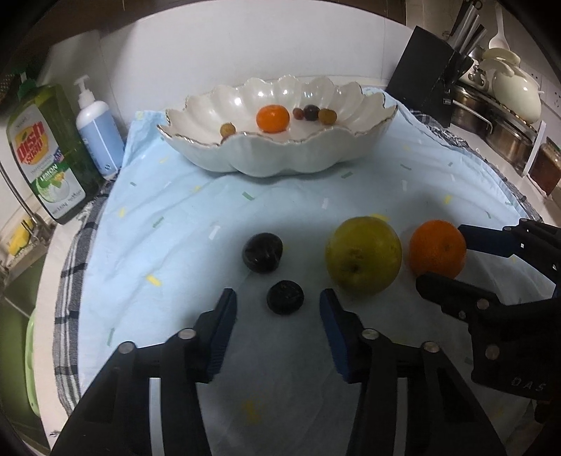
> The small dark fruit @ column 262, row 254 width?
1 inch
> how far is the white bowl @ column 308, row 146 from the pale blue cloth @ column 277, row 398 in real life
6 inches
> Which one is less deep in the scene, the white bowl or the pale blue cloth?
the pale blue cloth
